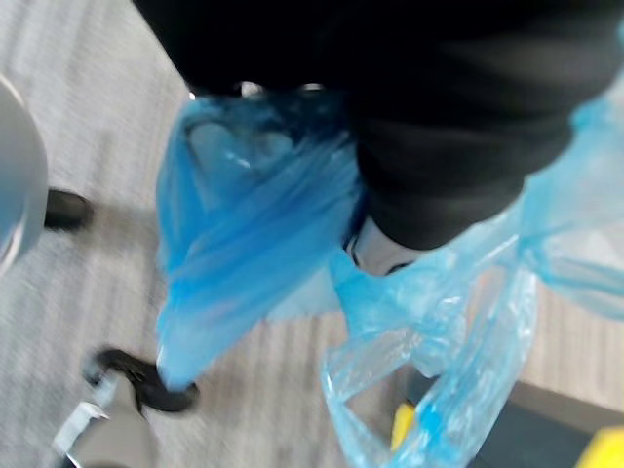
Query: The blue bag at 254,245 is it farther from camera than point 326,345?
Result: no
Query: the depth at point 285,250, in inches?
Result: 3.6 inches
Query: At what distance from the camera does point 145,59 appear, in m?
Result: 0.567 metres
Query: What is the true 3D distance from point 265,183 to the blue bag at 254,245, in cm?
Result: 2.0 centimetres
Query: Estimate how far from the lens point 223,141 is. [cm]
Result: 8.3 centimetres
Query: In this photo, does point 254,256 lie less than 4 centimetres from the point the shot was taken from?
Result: no
